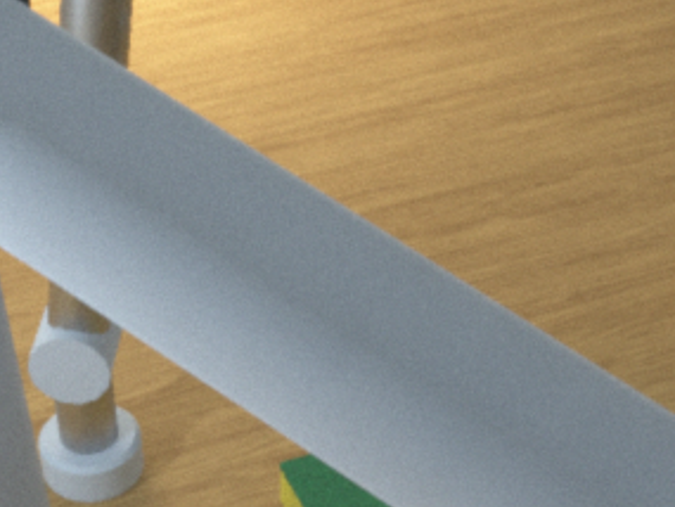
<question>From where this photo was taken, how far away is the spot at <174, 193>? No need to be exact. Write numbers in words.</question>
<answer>Thirty-nine centimetres</answer>
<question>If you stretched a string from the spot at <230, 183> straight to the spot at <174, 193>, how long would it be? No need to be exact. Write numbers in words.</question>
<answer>Two centimetres</answer>
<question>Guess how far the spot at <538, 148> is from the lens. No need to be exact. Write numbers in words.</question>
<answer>One hundred thirty-seven centimetres</answer>
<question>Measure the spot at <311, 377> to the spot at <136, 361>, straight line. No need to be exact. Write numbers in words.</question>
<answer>Seventy-two centimetres</answer>
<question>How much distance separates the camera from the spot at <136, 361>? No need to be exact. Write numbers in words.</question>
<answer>One hundred nine centimetres</answer>
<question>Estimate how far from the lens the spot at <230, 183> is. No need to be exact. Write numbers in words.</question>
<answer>Thirty-nine centimetres</answer>
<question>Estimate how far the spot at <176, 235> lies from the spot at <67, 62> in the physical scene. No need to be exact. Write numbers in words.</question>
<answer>Six centimetres</answer>
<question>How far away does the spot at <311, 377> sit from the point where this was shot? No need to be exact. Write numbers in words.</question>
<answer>Thirty-nine centimetres</answer>
